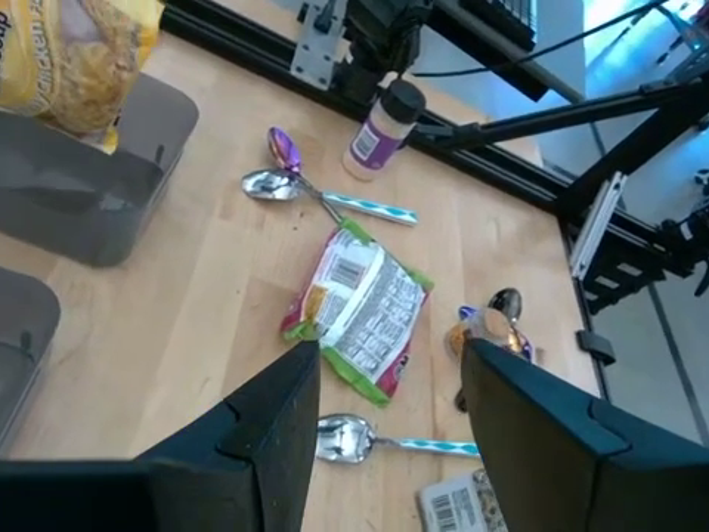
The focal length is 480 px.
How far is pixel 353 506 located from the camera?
350mm

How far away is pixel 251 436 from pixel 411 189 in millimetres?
550

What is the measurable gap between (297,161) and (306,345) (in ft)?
1.395

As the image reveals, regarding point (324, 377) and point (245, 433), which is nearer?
point (245, 433)

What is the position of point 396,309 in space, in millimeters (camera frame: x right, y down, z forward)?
(36, 38, 418)

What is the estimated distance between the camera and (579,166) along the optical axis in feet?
9.584

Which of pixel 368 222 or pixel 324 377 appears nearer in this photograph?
pixel 324 377

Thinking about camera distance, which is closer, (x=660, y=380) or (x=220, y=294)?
(x=220, y=294)

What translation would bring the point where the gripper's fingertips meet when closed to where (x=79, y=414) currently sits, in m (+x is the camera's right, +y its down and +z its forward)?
(-0.184, 0.075, 0.190)

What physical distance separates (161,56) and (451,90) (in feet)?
1.475

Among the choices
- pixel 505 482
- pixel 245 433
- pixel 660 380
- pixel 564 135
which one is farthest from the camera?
pixel 564 135

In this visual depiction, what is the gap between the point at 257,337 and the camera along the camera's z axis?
0.389 meters

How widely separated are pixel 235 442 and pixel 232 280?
14.05 inches

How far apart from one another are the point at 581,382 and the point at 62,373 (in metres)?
0.514

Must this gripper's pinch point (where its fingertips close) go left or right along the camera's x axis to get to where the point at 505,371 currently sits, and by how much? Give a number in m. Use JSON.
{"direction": "right", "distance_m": 0.019}

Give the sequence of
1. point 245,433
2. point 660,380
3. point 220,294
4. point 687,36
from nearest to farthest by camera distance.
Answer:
point 245,433 < point 220,294 < point 660,380 < point 687,36

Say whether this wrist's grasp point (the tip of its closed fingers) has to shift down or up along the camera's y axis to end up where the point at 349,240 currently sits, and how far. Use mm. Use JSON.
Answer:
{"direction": "up", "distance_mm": 44}

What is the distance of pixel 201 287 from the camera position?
389 millimetres

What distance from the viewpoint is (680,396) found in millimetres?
2109

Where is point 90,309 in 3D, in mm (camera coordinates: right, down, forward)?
(-190, 31, 338)

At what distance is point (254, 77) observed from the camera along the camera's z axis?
0.569 metres

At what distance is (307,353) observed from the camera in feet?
0.312

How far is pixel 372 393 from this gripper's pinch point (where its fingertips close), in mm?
305

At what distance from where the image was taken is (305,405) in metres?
0.084

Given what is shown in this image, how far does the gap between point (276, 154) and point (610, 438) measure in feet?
1.540

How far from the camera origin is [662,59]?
456.8 cm

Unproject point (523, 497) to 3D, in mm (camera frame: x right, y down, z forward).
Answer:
(28, 38, 78)
